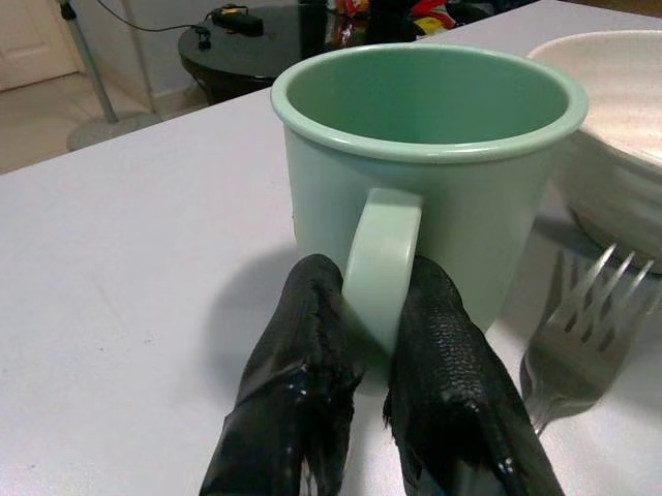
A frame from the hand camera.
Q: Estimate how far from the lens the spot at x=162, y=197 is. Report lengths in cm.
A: 21.9 cm
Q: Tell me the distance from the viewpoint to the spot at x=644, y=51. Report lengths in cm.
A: 20.0 cm
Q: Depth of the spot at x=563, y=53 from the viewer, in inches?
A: 7.7 in
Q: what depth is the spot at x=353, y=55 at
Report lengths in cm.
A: 14.4 cm
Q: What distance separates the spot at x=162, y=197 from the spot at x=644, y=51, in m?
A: 0.250 m
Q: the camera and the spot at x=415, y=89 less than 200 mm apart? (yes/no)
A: yes
